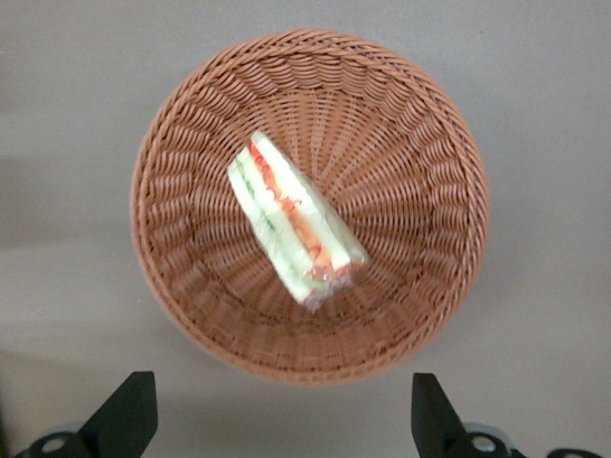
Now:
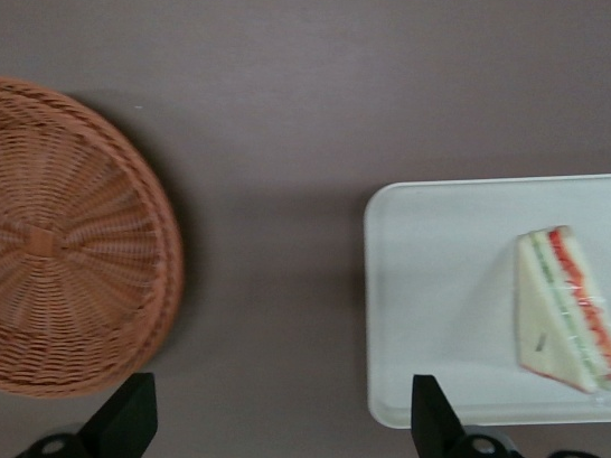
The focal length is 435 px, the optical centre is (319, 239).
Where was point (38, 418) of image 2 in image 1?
[268, 411]
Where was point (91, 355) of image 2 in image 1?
[353, 337]
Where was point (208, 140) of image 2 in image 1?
[488, 99]
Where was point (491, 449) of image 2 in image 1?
on the gripper
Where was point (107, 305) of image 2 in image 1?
[368, 282]
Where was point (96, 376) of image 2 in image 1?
[373, 357]
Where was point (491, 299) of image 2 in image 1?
out of view
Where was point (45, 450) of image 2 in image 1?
on the gripper
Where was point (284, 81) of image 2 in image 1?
[575, 32]
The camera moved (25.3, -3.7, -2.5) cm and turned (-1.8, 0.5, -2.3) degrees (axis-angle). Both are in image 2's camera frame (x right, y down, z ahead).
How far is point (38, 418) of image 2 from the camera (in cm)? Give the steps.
In image 1: (268, 411)
Lens distortion: small
Corrected for the turn = (268, 411) rotated by (1.8, -0.5, 2.3) degrees = (258, 393)
Shift in x = 258 - 38 = 220 px
Pixels from centre = 258 - 319 = -61 px
Depth = (focal length * move right - pixels from centre * move ahead) / shift = (435 * 25.3 - (-61) * (-2.5)) / 220 = (11005.5 - 152.5) / 220 = 10853 / 220 = 49.3 cm
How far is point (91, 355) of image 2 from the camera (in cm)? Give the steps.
In image 1: (353, 337)
Lens distortion: small
Corrected for the turn = (353, 337) rotated by (1.8, -0.5, 2.3) degrees = (345, 324)
Shift in x = 345 - 91 = 254 px
Pixels from centre = 345 - 319 = 26 px
Depth = (focal length * move right - pixels from centre * move ahead) / shift = (435 * 25.3 - 26 * (-2.5)) / 254 = (11005.5 - (-65)) / 254 = 11070.5 / 254 = 43.6 cm
